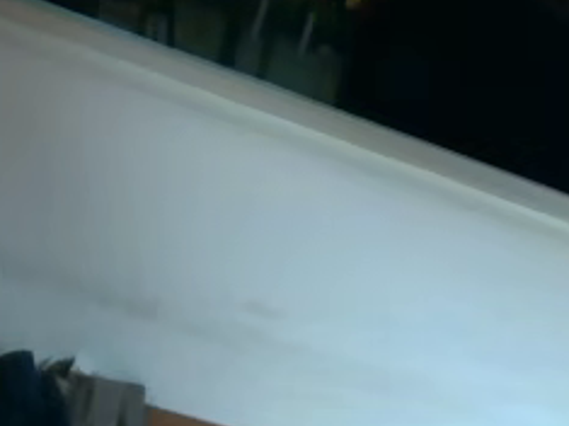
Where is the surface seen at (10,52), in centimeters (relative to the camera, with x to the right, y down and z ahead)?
(-23.2, -13.9, 77.2)

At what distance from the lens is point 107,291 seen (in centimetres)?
86.5

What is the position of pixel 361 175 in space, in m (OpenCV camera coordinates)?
(0.075, -0.036, 0.757)

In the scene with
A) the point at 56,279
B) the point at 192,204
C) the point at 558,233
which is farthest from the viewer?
the point at 56,279

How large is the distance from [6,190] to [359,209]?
0.34 metres

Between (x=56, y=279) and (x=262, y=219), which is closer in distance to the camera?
(x=262, y=219)

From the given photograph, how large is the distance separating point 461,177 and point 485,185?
0.03m

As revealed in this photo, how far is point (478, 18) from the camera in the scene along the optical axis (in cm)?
76.1

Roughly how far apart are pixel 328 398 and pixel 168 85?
1.220 feet

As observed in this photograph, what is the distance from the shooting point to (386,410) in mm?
875

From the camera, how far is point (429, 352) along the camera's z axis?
2.723ft

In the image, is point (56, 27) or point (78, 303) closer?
point (56, 27)

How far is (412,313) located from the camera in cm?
81.2

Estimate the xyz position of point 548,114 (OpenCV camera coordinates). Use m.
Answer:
(0.269, -0.103, 0.782)

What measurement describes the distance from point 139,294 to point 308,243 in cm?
18.8

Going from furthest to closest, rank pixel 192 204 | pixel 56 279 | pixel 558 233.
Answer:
pixel 56 279, pixel 192 204, pixel 558 233

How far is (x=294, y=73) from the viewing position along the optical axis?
2.675ft

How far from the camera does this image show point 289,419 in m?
0.90

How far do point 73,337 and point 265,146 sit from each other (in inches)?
12.21

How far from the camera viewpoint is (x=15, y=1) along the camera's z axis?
0.79 m

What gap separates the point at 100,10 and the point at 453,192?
38.0 cm

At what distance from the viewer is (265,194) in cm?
78.6

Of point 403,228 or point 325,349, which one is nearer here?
point 403,228
